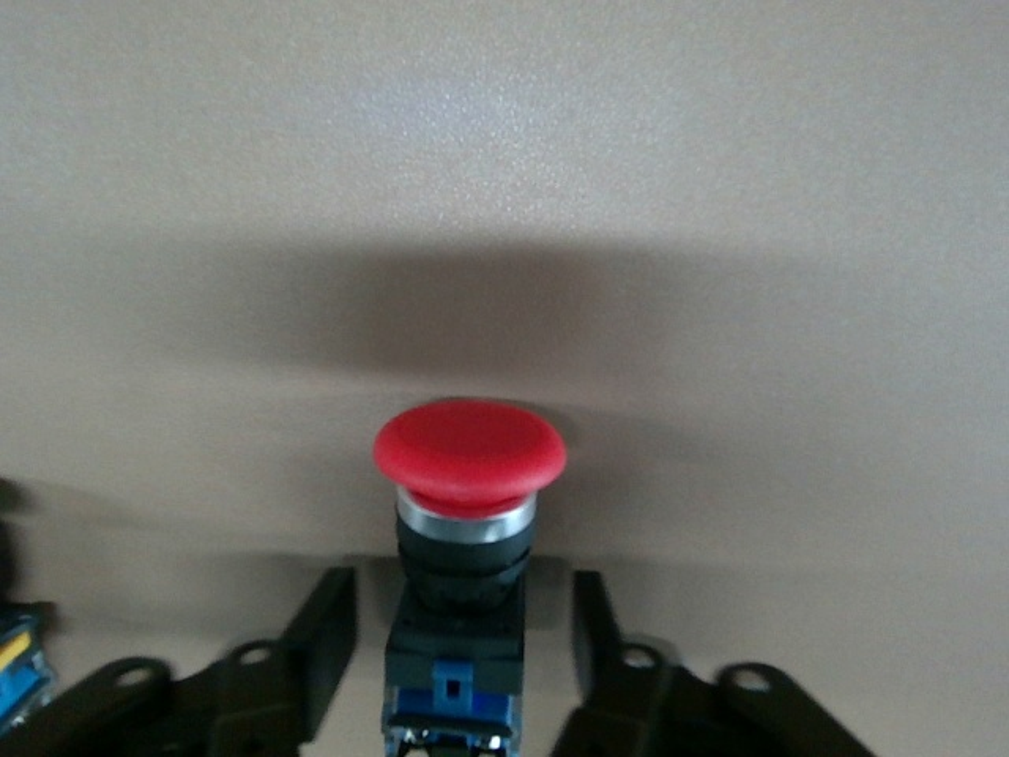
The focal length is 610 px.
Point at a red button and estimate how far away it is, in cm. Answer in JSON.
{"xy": [470, 458], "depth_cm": 12.0}
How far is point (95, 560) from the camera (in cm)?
16.1
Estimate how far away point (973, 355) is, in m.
0.143
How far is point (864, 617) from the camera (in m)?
0.162
